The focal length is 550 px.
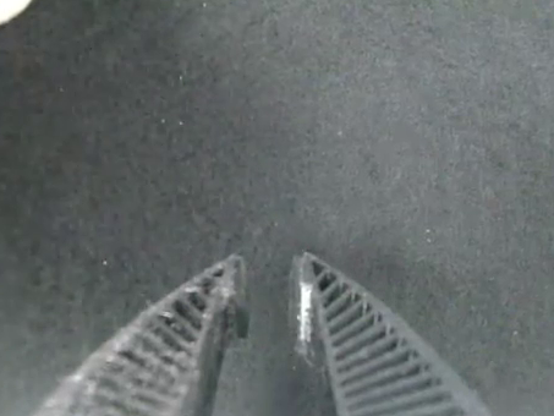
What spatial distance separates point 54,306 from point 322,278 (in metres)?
0.072

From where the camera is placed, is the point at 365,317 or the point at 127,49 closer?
the point at 365,317

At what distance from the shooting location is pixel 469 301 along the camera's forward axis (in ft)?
0.559

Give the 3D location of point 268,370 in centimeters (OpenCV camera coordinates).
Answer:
(-0.2, 4.4, 15.3)

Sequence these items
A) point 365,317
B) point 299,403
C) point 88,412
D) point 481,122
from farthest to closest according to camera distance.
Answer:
point 481,122
point 299,403
point 365,317
point 88,412

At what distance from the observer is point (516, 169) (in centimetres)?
18.5

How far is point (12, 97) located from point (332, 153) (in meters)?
0.094

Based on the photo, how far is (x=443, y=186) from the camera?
17.8 cm

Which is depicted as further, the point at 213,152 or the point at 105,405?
the point at 213,152

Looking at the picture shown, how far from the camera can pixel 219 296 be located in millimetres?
118

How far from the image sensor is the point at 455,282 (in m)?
0.171

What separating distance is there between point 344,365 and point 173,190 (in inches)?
3.22

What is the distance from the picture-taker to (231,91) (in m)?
0.171

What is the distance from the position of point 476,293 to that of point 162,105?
112mm

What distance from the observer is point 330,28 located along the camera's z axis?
183 mm

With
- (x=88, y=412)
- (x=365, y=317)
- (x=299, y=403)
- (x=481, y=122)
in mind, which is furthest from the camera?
(x=481, y=122)

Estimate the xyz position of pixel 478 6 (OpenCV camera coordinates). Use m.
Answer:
(0.072, -0.072, 0.197)

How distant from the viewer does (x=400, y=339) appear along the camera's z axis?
103 millimetres

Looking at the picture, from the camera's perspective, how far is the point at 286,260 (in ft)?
0.533

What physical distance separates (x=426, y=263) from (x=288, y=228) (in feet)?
0.146

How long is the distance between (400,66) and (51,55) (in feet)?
0.359

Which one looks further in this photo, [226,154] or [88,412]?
[226,154]

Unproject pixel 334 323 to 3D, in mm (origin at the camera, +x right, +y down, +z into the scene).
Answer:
(11, 23, 111)
